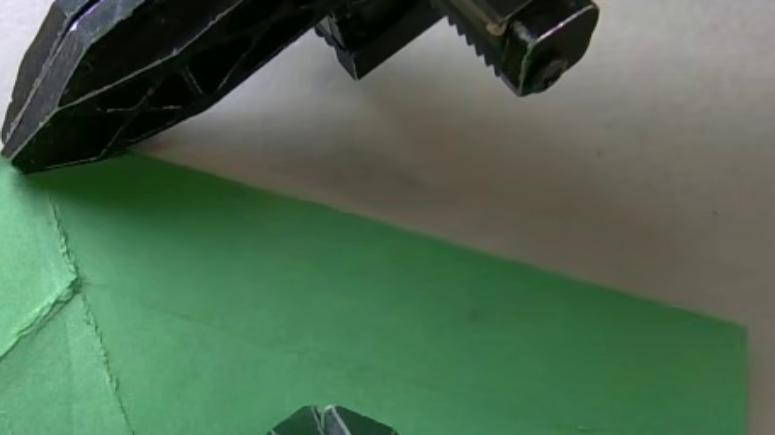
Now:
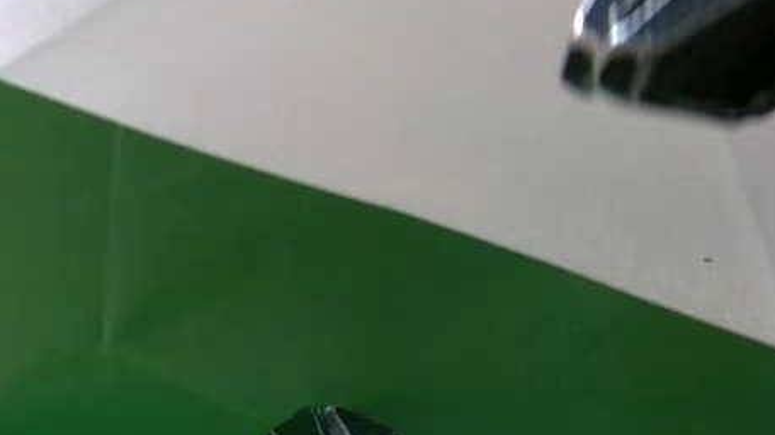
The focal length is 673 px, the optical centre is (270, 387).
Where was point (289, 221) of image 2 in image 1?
moved
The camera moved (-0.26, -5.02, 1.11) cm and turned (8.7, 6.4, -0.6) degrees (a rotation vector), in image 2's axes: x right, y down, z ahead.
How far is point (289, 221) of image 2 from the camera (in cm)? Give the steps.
Same point in image 1: it moved, so can't triangulate
Estimated depth ≈ 8.8 cm
